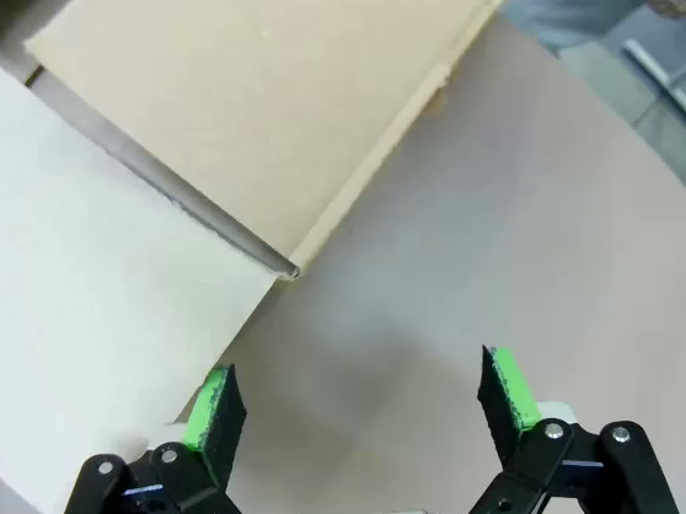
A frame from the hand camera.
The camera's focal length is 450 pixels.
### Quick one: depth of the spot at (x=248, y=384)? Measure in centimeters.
24.1 cm

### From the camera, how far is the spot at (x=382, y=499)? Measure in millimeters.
230 mm

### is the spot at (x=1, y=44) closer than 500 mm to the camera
Yes

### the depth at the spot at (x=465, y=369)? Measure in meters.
0.244 m

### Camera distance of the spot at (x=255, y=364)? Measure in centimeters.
24.3 cm

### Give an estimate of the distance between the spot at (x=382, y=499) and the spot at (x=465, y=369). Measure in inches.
3.5 in

